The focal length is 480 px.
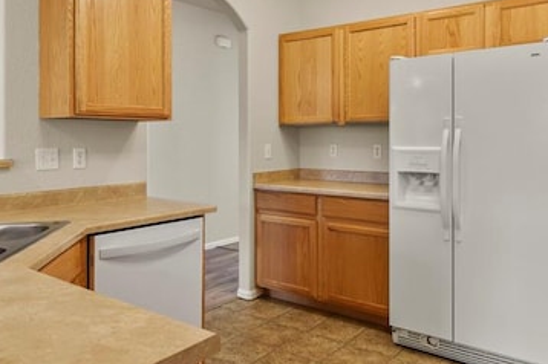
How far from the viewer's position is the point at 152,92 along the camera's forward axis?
2693mm

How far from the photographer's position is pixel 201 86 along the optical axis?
5.49m

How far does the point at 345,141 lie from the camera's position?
4046mm

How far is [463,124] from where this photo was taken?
8.76 feet

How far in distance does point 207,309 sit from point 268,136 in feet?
4.73

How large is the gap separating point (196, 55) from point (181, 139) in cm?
98

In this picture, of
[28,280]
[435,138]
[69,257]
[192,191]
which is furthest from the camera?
[192,191]

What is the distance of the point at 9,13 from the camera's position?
237 cm

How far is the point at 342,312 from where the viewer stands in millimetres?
3580

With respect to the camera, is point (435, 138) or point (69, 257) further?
point (435, 138)

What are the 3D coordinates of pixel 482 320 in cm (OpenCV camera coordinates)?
(115, 75, 270)

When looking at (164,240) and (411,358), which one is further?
(411,358)

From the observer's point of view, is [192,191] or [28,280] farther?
[192,191]

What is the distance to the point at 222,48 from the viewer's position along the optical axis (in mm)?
5702

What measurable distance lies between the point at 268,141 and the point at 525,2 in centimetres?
212

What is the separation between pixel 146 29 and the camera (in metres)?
2.63

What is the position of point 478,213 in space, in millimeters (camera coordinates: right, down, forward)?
(1132, 167, 2663)

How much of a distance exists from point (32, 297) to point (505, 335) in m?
2.39

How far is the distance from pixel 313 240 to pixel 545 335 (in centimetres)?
156

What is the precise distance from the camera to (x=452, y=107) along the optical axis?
106 inches

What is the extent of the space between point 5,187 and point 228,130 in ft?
11.9

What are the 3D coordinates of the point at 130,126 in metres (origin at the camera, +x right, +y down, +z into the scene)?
(-0.89, -0.36, 2.99)

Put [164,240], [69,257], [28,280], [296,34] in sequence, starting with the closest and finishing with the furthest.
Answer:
[28,280] < [69,257] < [164,240] < [296,34]
